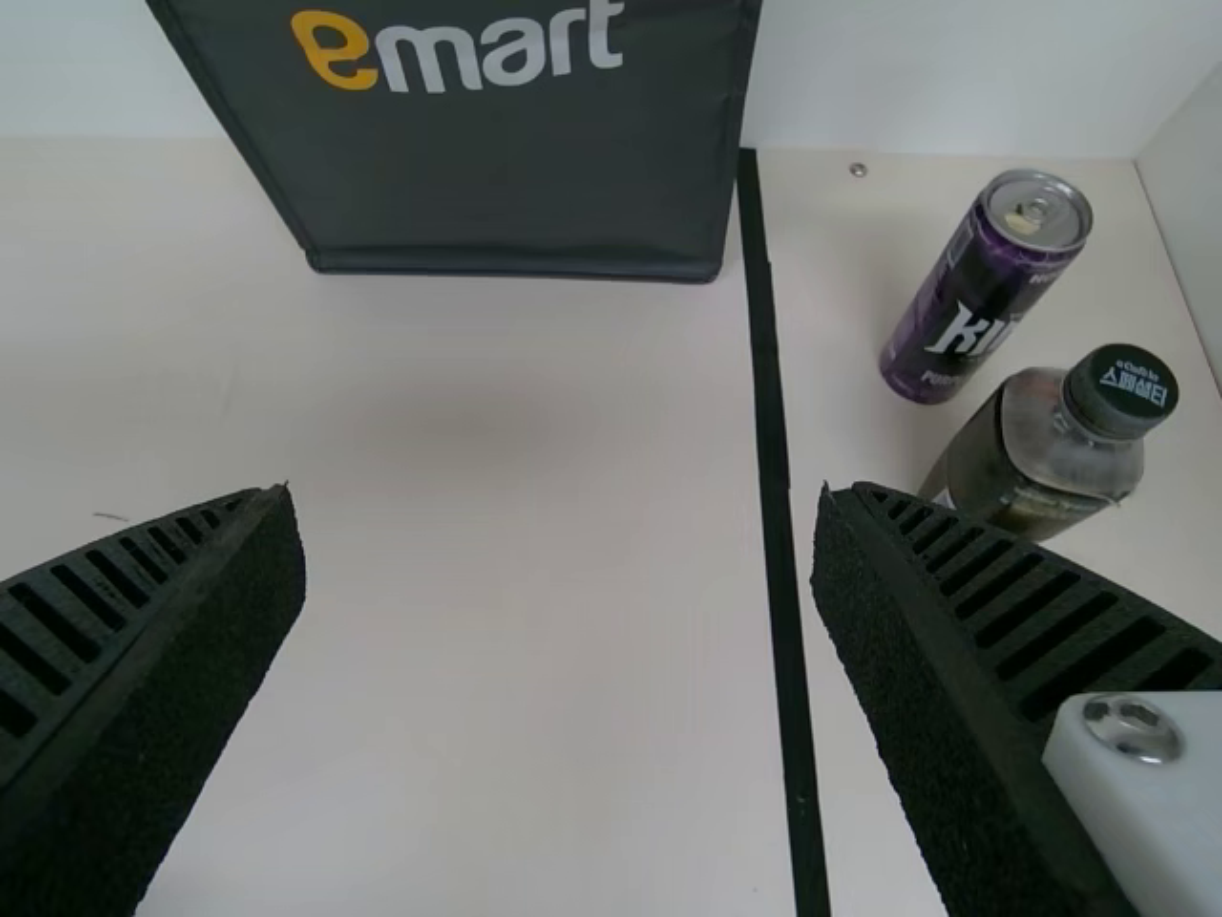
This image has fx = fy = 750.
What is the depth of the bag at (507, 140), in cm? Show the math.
Real span ~ 28.0 cm
Edge pixels: (233, 140), (737, 140)
Apparent span = 737 - 233 = 504 px
Depth = focal length * real span / apparent span = 750 * 28.0 / 504 = 41.7 cm
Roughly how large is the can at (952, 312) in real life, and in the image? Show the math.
Real span ~ 15.5 cm
Edge pixels: (891, 385), (1064, 181)
Apparent span = sqrt((1064 - 891)**2 + (385 - 181)**2) = 267 px
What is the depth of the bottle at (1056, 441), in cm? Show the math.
Real span ~ 7.4 cm
Edge pixels: (998, 390), (1121, 499)
Apparent span = sqrt((1121 - 998)**2 + (499 - 390)**2) = 164 px
Depth = focal length * real span / apparent span = 750 * 7.4 / 164 = 33.8 cm
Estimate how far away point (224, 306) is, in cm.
52.3
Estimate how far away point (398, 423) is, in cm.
48.6
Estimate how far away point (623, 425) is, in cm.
48.8
